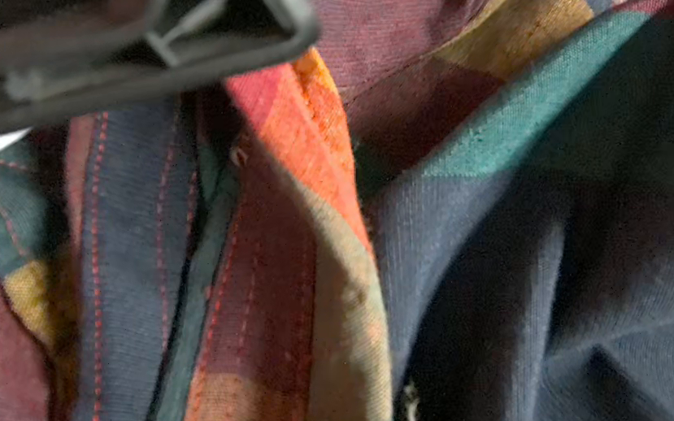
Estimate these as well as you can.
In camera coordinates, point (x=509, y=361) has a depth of 108 mm.
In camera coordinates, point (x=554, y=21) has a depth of 133 mm.
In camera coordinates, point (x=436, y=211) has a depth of 115 mm.
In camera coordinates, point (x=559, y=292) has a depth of 120 mm.
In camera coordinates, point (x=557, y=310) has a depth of 118 mm.
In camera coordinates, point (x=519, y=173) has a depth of 123 mm.
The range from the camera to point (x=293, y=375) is 110 mm.
